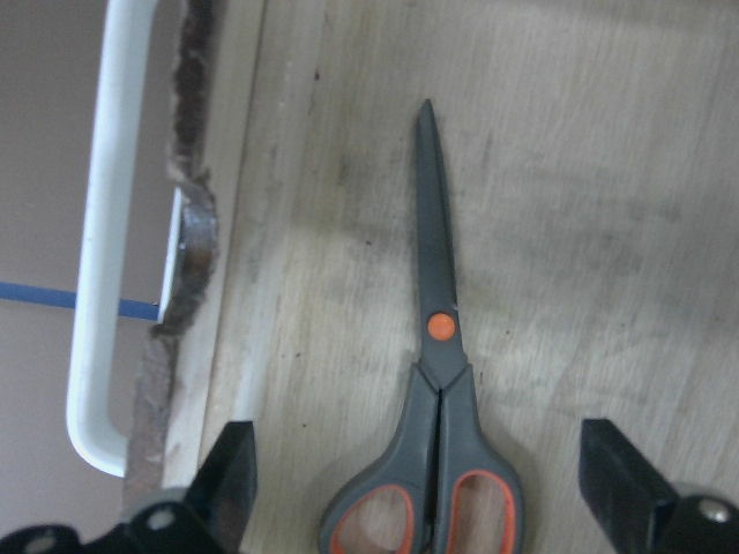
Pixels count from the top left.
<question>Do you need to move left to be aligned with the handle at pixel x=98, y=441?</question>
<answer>Yes.</answer>
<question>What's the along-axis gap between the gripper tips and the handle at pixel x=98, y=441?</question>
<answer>0.014 m.</answer>
